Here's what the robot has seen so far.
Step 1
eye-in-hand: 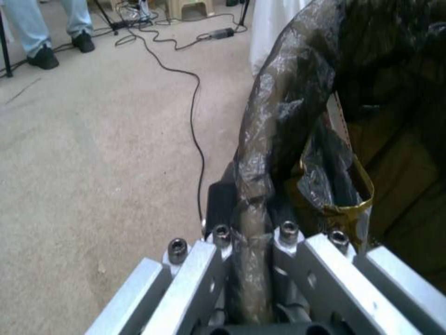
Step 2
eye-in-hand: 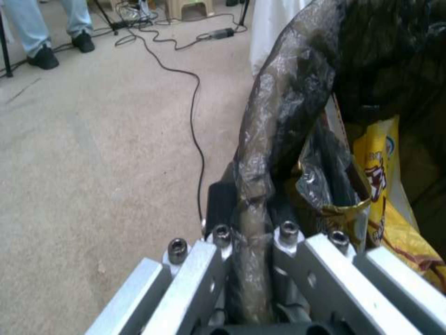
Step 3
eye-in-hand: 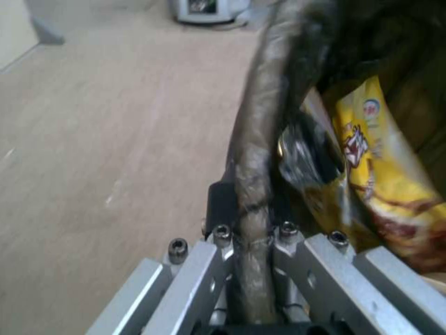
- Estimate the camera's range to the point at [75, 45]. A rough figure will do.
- Around 116 cm.
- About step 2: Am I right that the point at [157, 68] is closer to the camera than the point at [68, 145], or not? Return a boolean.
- false
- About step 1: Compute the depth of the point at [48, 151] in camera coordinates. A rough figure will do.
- About 80 cm.
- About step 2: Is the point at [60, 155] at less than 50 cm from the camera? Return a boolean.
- false
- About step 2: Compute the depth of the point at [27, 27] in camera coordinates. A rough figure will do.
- 116 cm, roughly.
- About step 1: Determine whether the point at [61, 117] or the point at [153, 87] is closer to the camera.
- The point at [61, 117].
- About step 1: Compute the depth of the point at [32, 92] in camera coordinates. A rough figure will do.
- Approximately 108 cm.
